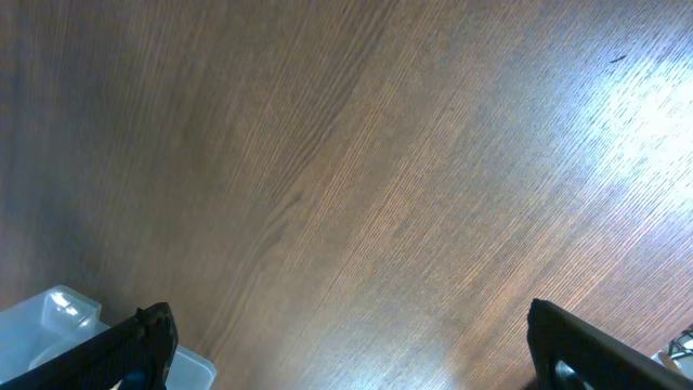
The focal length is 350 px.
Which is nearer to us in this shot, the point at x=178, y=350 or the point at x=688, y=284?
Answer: The point at x=688, y=284.
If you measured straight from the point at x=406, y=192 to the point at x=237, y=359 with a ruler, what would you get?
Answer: 29.9 centimeters.
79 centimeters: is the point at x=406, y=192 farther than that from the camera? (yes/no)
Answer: No.
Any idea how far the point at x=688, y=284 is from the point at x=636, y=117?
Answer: 16.4 centimeters.
